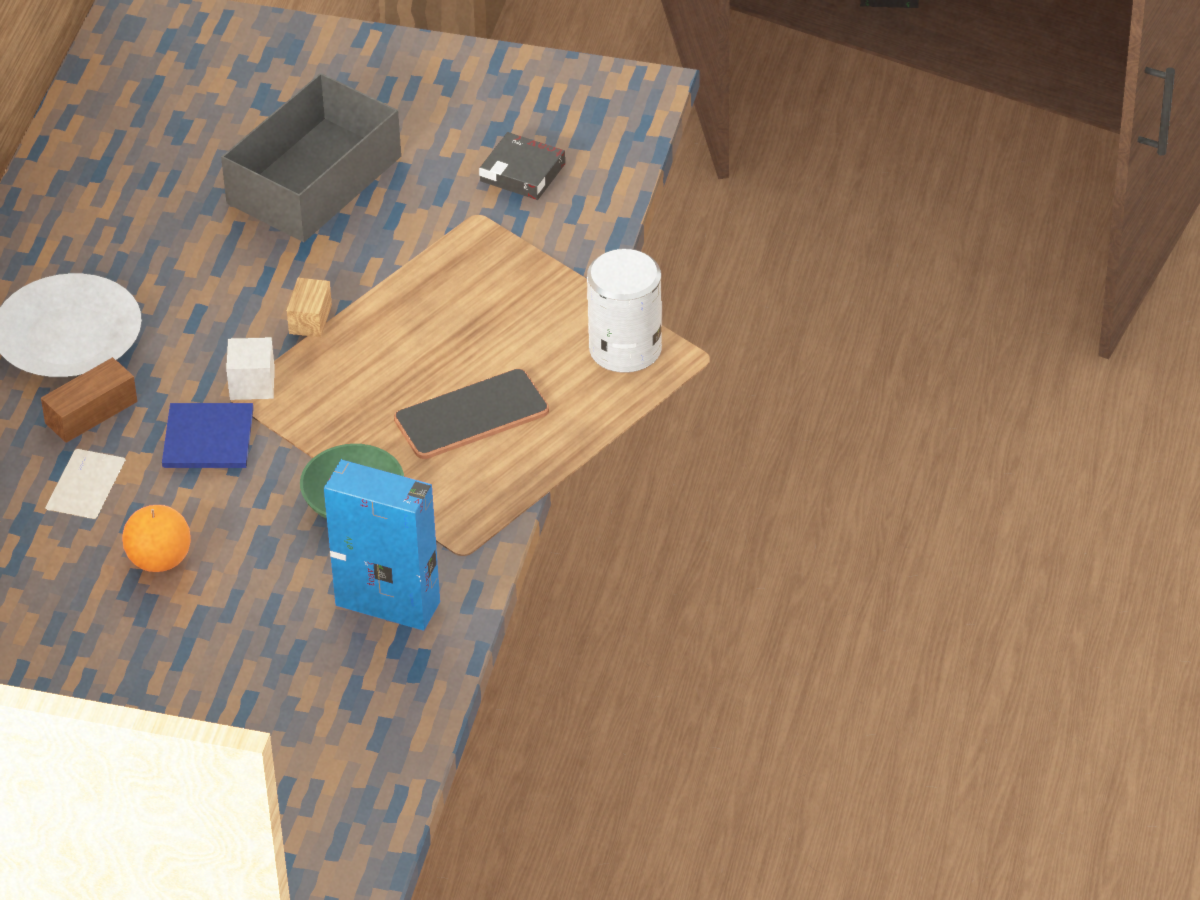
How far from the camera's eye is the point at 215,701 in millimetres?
3796

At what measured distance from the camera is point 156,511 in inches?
153.02

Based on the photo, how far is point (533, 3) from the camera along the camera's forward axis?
550.4cm

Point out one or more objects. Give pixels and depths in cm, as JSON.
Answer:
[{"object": "box", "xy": [382, 544], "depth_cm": 378.4}, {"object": "plate", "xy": [67, 324], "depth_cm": 415.2}]

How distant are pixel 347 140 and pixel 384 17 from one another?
3.475 ft

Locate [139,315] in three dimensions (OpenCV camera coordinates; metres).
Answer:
(-0.474, -0.138, 4.136)

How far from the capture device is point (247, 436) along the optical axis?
4026mm

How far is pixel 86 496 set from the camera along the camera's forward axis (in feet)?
13.072

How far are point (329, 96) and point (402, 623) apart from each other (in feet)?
2.420

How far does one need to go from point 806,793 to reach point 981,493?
1.688 feet

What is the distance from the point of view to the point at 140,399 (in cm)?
407.9

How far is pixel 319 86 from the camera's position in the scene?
4.333 m

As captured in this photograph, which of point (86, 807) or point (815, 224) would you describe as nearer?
point (86, 807)

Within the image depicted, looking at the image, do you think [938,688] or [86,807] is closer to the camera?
[86,807]

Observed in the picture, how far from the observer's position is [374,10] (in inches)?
216.52

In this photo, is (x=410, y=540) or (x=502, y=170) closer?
(x=410, y=540)

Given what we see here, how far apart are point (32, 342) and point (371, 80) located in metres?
0.528

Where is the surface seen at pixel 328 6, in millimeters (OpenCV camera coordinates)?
(-372, -607, 5507)
